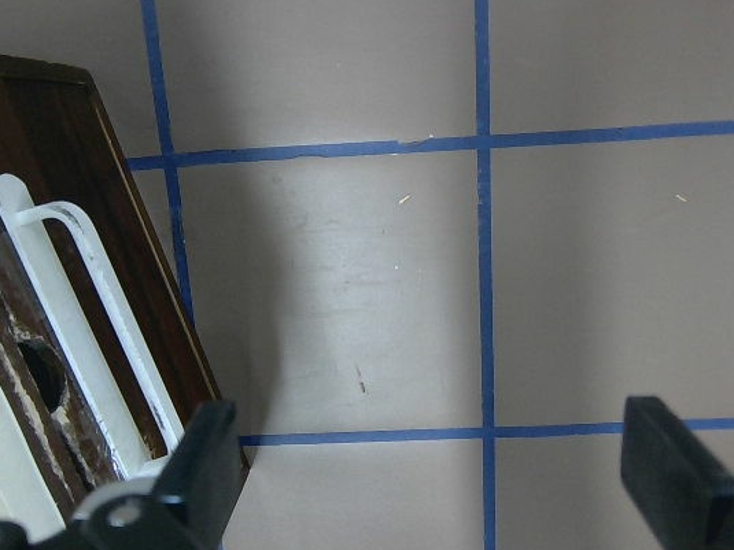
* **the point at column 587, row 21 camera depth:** 0.441 metres
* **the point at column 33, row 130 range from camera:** 0.383 metres
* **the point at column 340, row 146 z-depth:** 0.473 metres
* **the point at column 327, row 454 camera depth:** 0.538 metres
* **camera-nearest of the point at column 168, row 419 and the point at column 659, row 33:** the point at column 168, row 419
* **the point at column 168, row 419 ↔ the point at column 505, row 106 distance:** 0.308 metres
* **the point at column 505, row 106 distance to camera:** 0.459 metres
